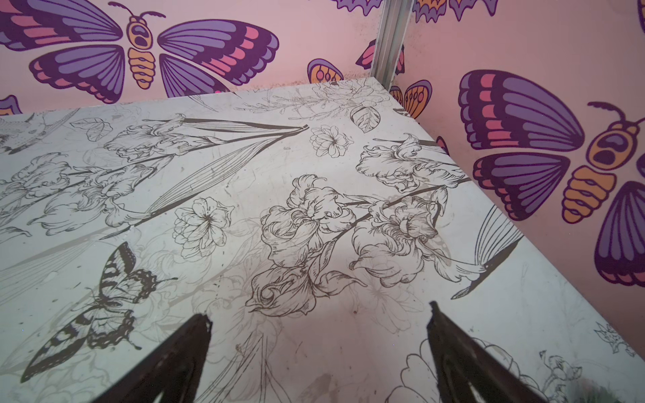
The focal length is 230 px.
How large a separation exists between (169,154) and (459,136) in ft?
1.26

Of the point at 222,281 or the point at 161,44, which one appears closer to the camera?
the point at 222,281

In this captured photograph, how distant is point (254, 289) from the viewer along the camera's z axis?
17.8 centimetres

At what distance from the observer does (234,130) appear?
0.30 metres

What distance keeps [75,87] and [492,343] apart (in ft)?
1.86

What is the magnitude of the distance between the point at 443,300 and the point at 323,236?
4.25 inches

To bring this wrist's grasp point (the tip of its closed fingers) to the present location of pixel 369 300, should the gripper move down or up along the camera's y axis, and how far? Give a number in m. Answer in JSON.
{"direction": "down", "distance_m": 0.025}

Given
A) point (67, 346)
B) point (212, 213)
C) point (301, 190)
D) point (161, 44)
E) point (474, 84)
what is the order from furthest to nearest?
point (161, 44) > point (474, 84) > point (301, 190) > point (212, 213) > point (67, 346)

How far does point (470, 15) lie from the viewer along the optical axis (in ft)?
0.92

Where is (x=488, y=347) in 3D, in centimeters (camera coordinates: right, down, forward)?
(12.2, 10.0, 16.1)

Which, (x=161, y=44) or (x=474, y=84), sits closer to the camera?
(x=474, y=84)

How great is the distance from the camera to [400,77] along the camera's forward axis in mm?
418

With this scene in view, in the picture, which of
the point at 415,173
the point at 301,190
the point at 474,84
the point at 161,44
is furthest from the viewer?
the point at 161,44

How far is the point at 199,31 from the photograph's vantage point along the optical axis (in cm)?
33.1

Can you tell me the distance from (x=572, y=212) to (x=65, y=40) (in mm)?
622

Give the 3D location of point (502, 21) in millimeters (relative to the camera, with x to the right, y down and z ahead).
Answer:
(204, -181, 249)

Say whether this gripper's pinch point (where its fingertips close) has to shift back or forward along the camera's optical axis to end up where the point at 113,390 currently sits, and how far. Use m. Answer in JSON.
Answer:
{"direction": "back", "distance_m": 0.035}

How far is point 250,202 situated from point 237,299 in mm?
90

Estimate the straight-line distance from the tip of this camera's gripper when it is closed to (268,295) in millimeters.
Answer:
92

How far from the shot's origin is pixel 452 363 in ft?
0.27

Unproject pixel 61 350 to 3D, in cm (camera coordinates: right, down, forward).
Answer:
(-16.8, 9.4, 14.9)

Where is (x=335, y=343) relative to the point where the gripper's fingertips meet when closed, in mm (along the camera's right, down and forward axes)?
(12, 45, 63)

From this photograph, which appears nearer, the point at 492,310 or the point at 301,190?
the point at 492,310

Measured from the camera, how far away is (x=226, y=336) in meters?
0.16

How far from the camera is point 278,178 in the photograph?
0.832 feet

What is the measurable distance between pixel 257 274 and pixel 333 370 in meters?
0.09

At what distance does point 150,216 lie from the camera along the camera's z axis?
0.706ft
